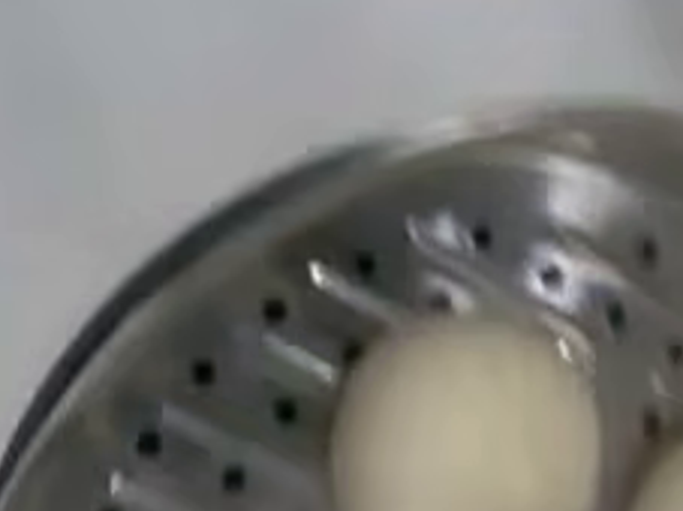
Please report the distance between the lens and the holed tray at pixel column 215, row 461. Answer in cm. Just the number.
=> 26.8
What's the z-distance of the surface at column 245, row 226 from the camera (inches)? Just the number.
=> 9.6
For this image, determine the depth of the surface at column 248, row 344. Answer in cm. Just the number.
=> 27.0
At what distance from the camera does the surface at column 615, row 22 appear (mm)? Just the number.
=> 456
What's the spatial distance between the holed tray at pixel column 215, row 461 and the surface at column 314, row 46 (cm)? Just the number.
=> 21.3
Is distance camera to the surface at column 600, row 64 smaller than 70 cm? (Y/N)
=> Y
